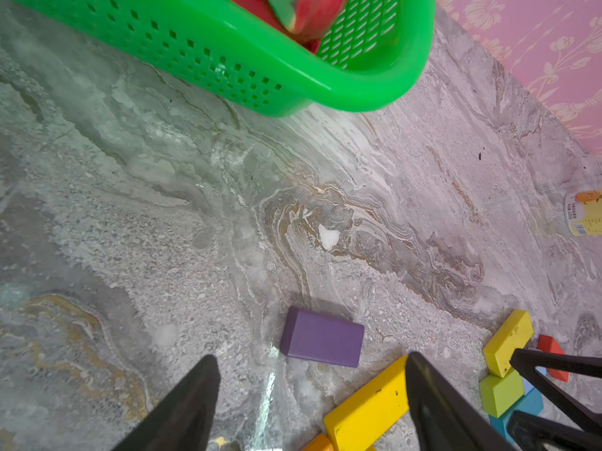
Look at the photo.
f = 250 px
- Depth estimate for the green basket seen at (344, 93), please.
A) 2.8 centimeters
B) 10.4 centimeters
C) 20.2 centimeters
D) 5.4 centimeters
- B) 10.4 centimeters
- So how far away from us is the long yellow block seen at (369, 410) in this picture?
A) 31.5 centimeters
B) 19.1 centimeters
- B) 19.1 centimeters
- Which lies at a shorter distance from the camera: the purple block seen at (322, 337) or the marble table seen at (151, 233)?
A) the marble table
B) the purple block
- A) the marble table
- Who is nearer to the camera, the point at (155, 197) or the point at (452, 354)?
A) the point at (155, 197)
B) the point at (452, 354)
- A) the point at (155, 197)
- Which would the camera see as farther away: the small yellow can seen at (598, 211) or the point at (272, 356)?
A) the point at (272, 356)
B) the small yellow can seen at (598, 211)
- B) the small yellow can seen at (598, 211)
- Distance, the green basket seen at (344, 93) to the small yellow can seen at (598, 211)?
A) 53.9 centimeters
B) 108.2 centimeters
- A) 53.9 centimeters
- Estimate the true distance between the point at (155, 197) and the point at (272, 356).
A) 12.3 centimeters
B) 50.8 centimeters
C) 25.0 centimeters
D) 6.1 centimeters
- A) 12.3 centimeters
